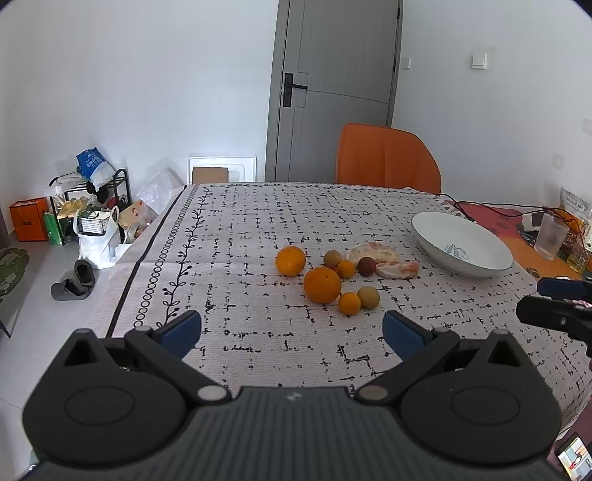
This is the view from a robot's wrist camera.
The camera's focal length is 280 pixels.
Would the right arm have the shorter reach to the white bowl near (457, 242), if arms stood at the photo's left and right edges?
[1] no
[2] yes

2

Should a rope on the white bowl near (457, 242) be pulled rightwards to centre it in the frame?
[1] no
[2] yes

1

